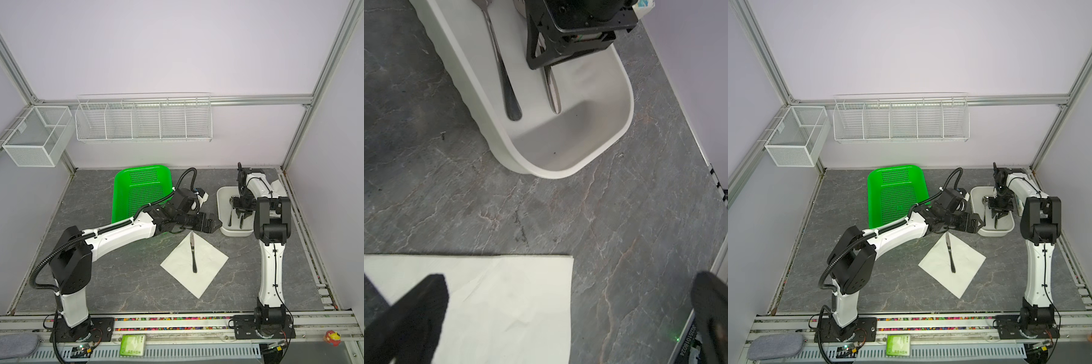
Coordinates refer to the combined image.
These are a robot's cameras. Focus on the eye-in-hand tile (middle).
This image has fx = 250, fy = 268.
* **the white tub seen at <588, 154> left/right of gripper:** right
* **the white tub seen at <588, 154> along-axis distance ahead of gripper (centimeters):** 14.0
